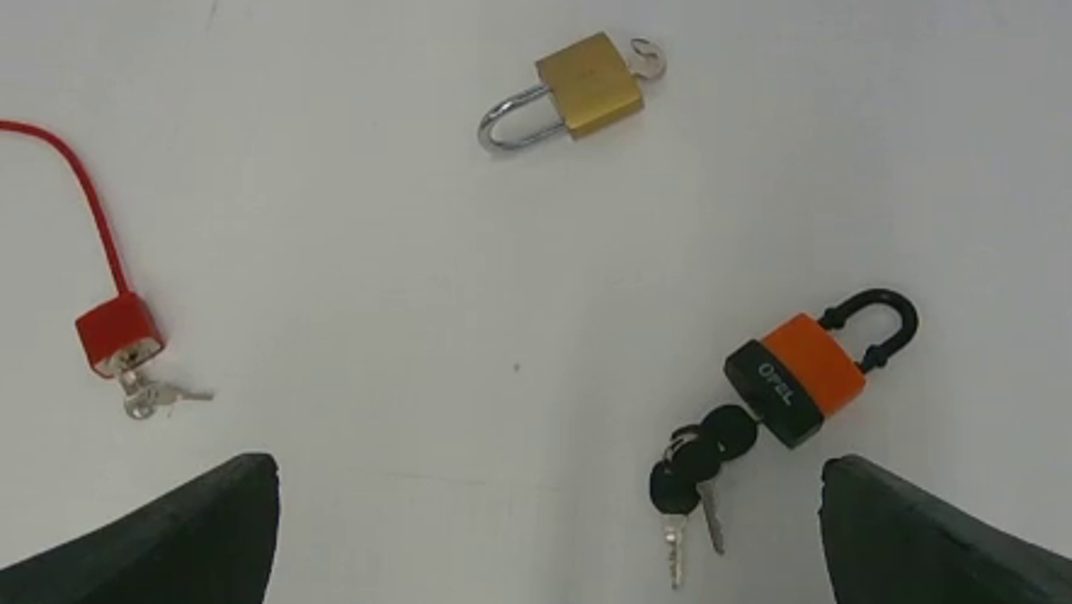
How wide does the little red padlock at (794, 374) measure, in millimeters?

40 millimeters

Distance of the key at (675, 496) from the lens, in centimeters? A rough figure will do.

40 centimeters

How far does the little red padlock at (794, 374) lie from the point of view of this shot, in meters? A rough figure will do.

0.39 meters

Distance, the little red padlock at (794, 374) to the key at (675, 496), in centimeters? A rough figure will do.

7 centimeters

